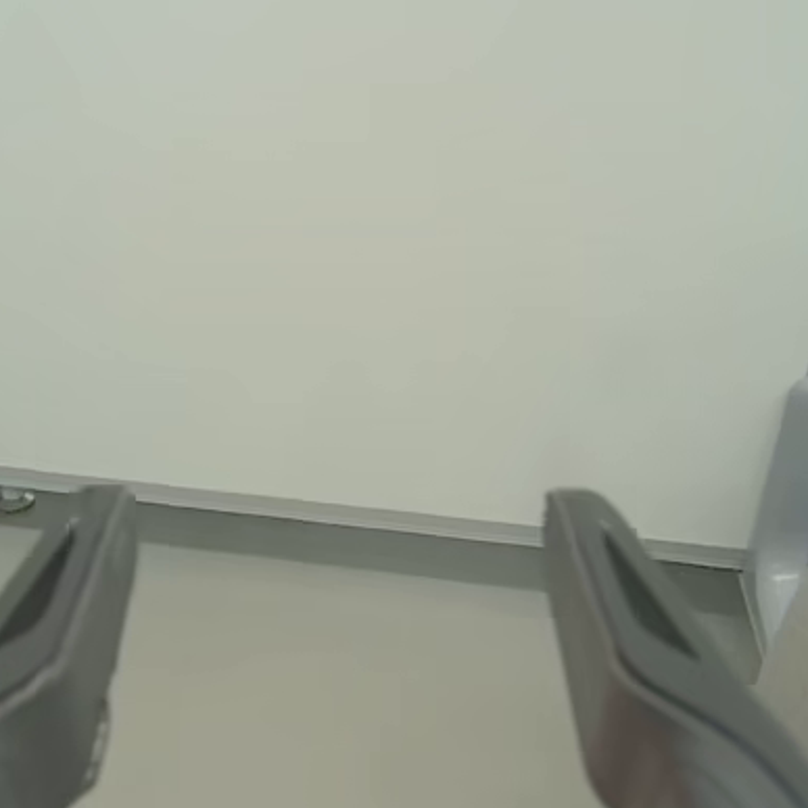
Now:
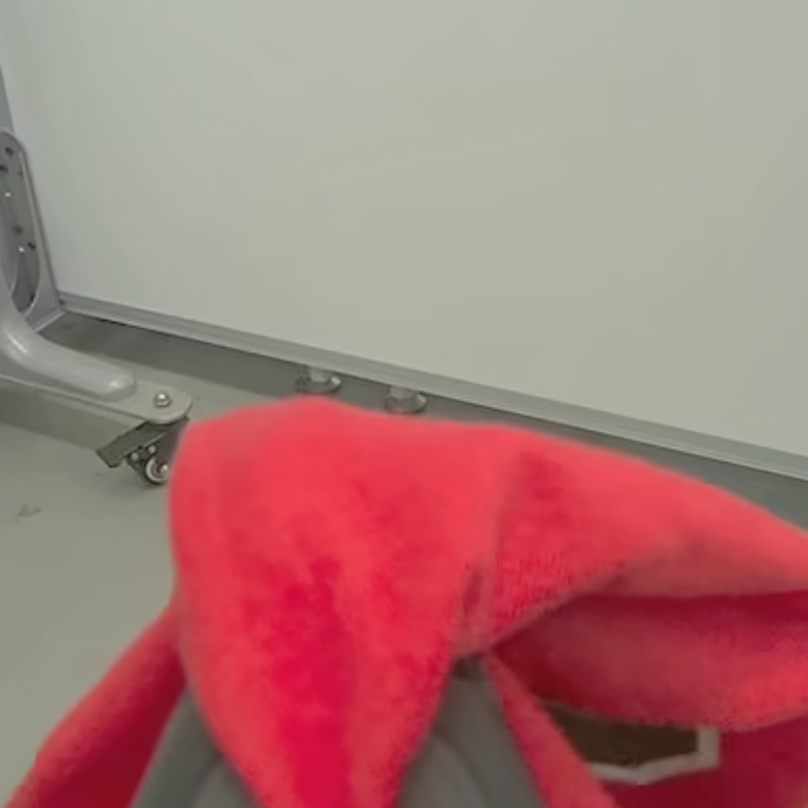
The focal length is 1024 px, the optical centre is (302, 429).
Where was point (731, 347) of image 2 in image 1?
[375, 427]
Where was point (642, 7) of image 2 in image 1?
[254, 137]
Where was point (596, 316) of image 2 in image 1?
[256, 410]
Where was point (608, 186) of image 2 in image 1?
[249, 294]
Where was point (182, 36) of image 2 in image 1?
out of view
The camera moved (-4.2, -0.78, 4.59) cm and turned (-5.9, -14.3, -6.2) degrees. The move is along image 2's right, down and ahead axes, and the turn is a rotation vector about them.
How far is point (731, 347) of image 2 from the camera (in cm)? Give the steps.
Match in image 1: (375, 427)
Lens distortion: small
Corrected for the turn = (375, 427) rotated by (5.9, 14.3, 6.2) degrees = (649, 341)
Parallax in x = 649 − 731 = -82 px
Pixels from centre = 649 − 302 = 347 px
Depth = (focal length × move right − pixels from centre × move ahead) ÷ parallax = (1024 × (-4.2) − 347 × 4.59) ÷ (-82) = (-4300.8 − 1592.73) ÷ (-82) = -5893.53 ÷ (-82) = 71.9 cm
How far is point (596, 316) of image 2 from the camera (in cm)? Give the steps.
Match in image 1: (256, 410)
Lens distortion: small
Corrected for the turn = (256, 410) rotated by (5.9, 14.3, 6.2) degrees = (523, 311)
Parallax in x = 523 − 596 = -73 px
Pixels from centre = 523 − 302 = 221 px
Depth = (focal length × move right − pixels from centre × move ahead) ÷ parallax = (1024 × (-4.2) − 221 × 4.59) ÷ (-73) = (-4300.8 − 1014.39) ÷ (-73) = -5315.19 ÷ (-73) = 72.8 cm
